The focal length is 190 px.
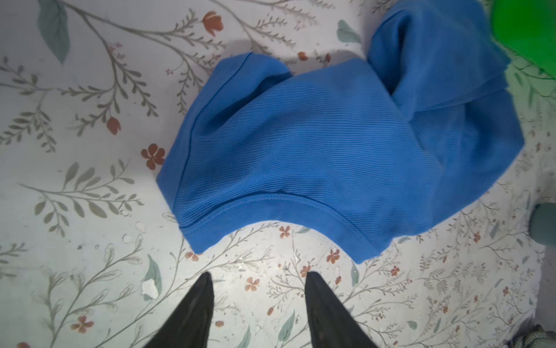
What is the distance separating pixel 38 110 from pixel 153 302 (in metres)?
0.148

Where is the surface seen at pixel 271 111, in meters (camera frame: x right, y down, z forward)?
(0.007, -0.042, 0.143)

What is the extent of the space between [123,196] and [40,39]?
3.99 inches

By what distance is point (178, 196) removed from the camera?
0.138 metres

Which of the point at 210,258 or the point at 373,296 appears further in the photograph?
the point at 373,296

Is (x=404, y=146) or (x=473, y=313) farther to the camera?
(x=473, y=313)

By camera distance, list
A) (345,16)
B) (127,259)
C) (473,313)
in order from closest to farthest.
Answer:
1. (127,259)
2. (345,16)
3. (473,313)

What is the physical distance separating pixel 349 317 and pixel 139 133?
157 millimetres

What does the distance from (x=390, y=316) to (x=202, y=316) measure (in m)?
0.296

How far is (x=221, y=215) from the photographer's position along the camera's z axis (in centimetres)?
15.1

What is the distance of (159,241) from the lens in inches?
6.01

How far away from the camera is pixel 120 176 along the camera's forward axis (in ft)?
0.458

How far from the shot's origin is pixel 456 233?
0.292 metres

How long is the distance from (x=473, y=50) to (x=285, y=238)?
0.254m

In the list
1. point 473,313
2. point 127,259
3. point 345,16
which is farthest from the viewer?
point 473,313

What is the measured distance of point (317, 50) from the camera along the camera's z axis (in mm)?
181

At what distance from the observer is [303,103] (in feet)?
0.480

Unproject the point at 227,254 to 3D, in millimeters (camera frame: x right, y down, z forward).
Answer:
(-31, 68, 172)

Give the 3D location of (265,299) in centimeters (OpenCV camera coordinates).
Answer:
(0.3, 11.6, 19.0)

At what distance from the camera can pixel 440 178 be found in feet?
0.669

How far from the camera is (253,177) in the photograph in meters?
0.145

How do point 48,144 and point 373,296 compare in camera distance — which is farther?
point 373,296

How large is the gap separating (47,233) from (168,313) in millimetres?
102
